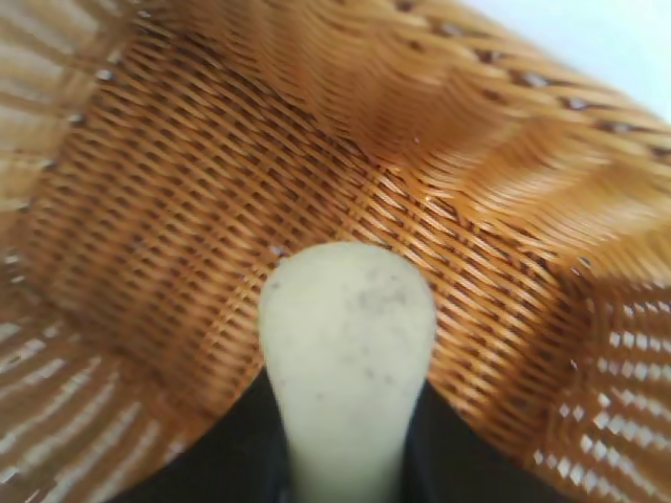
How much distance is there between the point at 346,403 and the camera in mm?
76

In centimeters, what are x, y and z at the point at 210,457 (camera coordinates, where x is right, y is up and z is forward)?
(-1.7, -3.0, 7.3)

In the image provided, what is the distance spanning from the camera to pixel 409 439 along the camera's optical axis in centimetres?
8.0

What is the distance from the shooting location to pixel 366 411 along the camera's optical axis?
0.251 feet

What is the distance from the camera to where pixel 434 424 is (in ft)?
0.28

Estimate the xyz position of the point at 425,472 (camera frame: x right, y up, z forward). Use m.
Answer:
(0.011, -0.030, 0.071)

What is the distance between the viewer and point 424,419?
0.280 ft

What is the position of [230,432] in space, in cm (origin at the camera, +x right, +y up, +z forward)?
(-1.6, -2.9, 8.1)

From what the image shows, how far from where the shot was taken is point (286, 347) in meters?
0.08

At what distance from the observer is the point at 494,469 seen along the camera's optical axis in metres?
0.07

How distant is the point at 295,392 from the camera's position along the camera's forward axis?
79 millimetres

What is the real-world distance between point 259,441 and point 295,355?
0.043ft

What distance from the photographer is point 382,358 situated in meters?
0.08

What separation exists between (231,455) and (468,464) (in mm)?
32

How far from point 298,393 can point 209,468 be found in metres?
0.01
